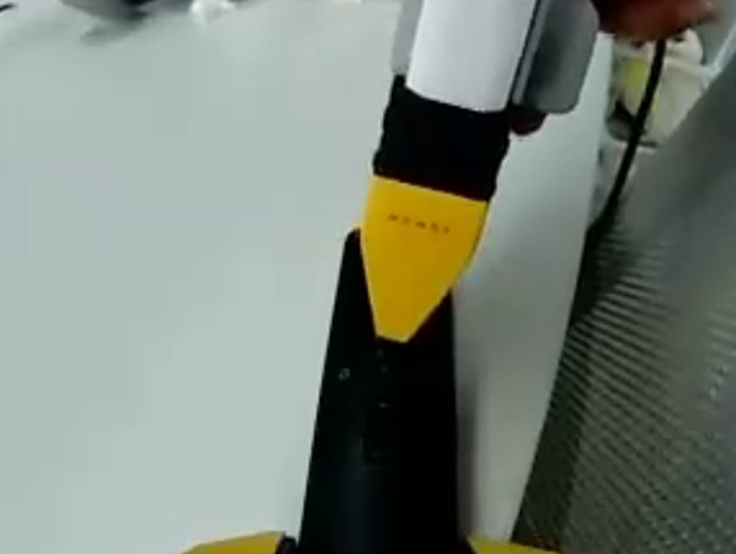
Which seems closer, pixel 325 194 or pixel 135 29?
pixel 325 194

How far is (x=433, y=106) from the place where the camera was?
0.360ft

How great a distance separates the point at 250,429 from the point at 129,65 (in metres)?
0.349

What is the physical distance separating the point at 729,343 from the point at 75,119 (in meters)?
0.370

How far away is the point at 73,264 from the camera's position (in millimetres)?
208

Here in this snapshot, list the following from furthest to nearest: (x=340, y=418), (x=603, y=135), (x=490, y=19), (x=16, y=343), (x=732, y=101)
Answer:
(x=603, y=135), (x=16, y=343), (x=732, y=101), (x=340, y=418), (x=490, y=19)

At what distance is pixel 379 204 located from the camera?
12.4cm

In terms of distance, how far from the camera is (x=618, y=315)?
0.181 m

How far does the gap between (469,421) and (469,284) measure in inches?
2.26

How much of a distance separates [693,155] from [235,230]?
18.2cm

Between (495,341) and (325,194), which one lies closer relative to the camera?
(495,341)

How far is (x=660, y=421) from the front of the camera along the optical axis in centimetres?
13.8

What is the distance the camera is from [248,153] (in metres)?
0.266

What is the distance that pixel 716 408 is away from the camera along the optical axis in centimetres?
11.9

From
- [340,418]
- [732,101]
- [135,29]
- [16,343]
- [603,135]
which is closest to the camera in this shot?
[340,418]

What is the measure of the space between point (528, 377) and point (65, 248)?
19.7 cm

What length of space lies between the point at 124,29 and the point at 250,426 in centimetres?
47.4

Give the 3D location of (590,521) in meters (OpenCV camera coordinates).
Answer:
(0.064, 0.071, 0.138)

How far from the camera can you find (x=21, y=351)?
0.568 feet

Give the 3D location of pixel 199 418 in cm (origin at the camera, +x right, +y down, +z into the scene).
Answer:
(-5.1, 4.3, 15.5)

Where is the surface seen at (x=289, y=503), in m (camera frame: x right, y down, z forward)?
(-0.021, 0.060, 0.135)

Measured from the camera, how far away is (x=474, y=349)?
17.2cm

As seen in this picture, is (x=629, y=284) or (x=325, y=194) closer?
(x=629, y=284)
